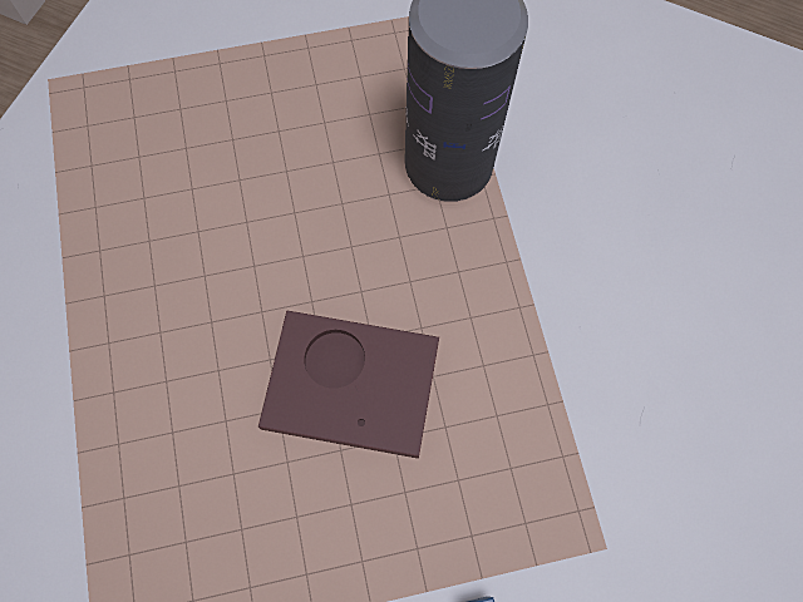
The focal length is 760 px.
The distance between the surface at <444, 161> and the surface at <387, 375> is 12 centimetres.
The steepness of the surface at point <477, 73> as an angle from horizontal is 89 deg.
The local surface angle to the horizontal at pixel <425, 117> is 90 deg.
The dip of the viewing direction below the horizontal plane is 70 deg.
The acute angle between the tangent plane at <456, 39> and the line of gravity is 90 deg.
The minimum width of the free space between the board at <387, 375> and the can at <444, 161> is 8 centimetres.
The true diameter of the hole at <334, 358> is 3 centimetres.
